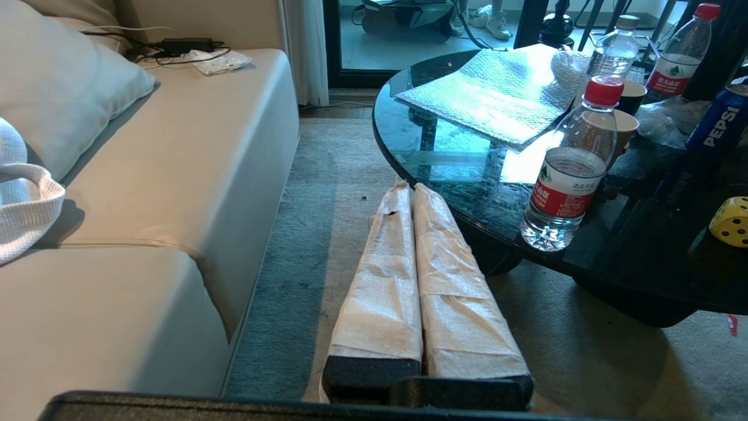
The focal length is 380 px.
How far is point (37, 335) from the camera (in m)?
0.396
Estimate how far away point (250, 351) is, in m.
0.847
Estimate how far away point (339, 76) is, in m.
1.969
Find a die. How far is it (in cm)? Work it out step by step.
Position in the image: (730, 222)
Endpoints: (727, 199), (727, 244)
Size in pixels = 244 − 199 = 45 px
True size ≈ 6.0 cm
Distance from the camera = focal length × true size / size in pixels = 380 × 6.0 / 45 = 50.7 cm
